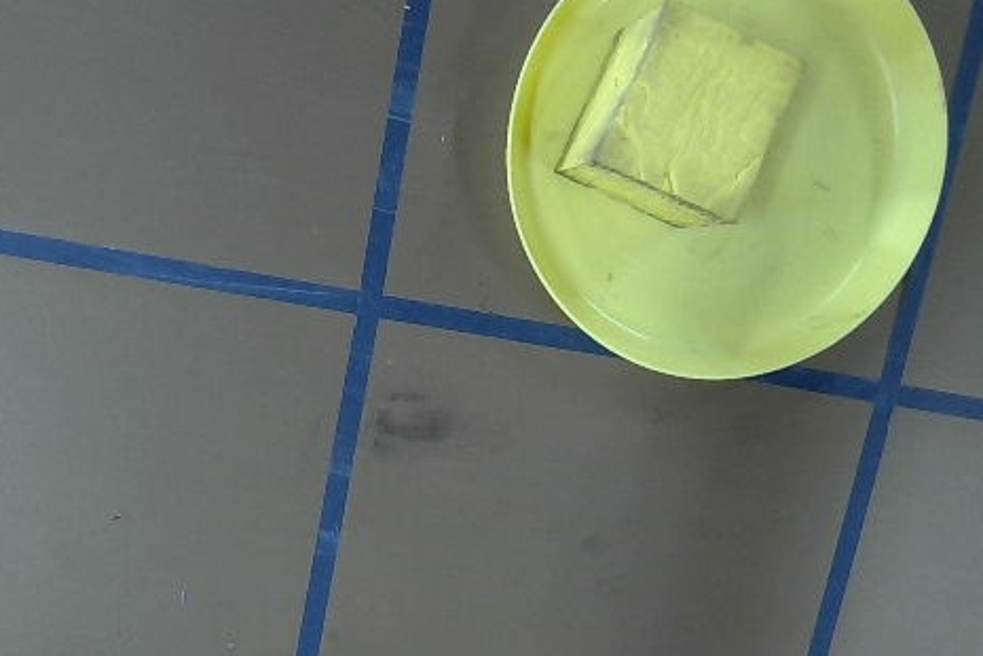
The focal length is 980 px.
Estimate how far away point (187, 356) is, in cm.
41.4
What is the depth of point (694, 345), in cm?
42.2
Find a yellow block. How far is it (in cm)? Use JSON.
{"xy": [683, 108], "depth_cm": 34.9}
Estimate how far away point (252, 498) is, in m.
0.43
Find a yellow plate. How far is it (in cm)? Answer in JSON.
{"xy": [850, 252], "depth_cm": 42.3}
